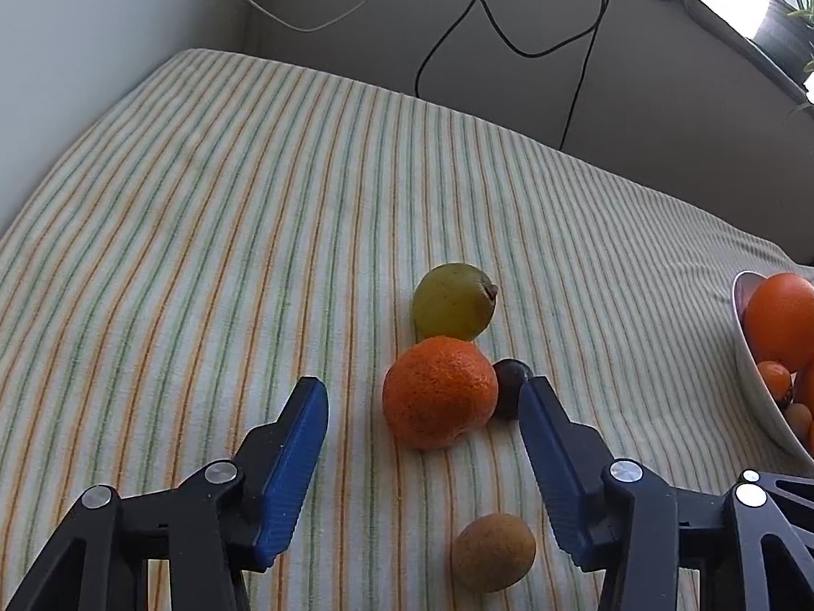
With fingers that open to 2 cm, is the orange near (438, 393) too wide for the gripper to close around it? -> yes
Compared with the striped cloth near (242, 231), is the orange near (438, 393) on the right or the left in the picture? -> right
